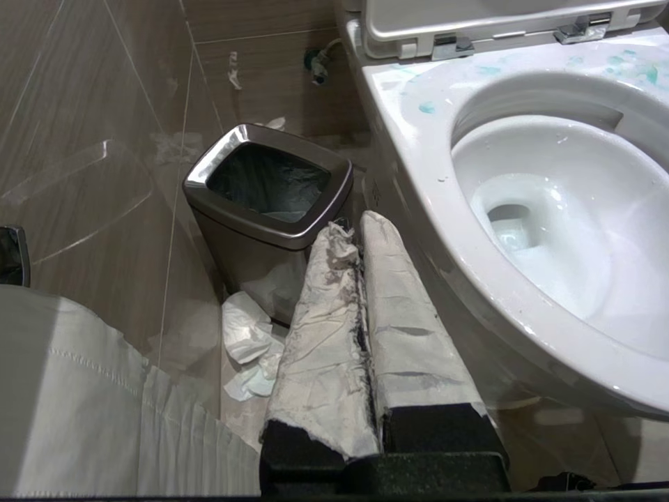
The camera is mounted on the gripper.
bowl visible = Yes.
